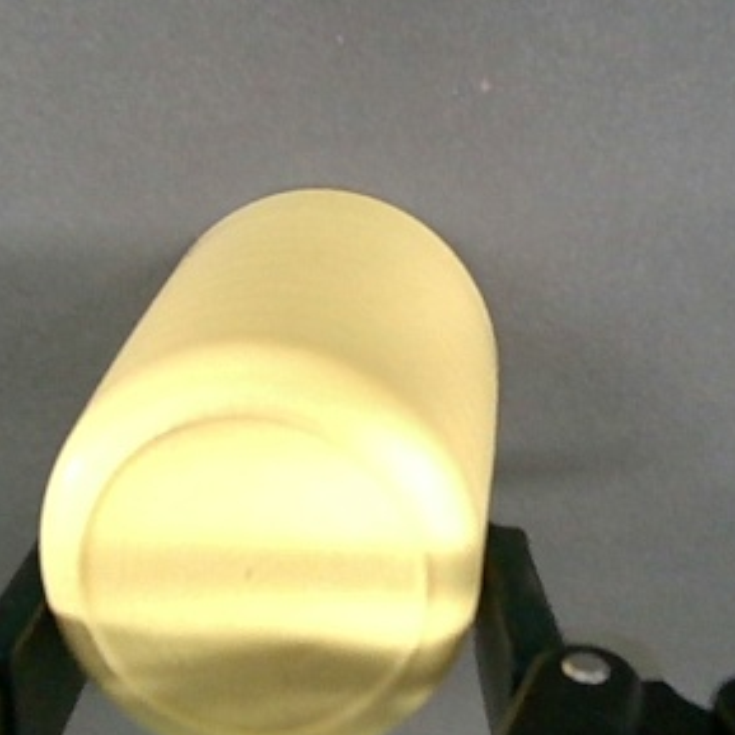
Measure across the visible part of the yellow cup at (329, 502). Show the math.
True size ≈ 5.6 cm
Opposite edges: (110, 371), (477, 591)
Apparent size = √((477 - 110)² + (591 - 371)²) = 428 px
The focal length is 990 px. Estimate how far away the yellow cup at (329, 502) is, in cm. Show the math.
Distance = focal length · true size / apparent size = 990 · 5.6 / 428 = 13.0 cm
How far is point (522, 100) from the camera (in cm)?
19.8
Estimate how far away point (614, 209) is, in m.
0.201
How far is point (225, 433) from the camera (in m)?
0.122
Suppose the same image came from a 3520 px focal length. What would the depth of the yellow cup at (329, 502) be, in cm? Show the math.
Distance = focal length · true size / apparent size = 3520 · 5.6 / 428 = 46.1 cm
